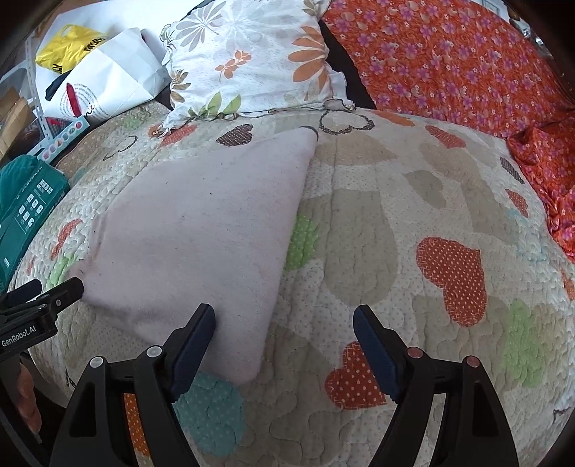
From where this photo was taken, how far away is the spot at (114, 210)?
17.7cm

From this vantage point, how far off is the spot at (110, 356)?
13.5cm

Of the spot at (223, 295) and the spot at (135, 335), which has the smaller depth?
the spot at (223, 295)

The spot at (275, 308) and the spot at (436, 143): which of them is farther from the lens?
the spot at (436, 143)

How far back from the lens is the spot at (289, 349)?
13.6cm

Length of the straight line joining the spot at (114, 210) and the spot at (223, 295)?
16.5cm

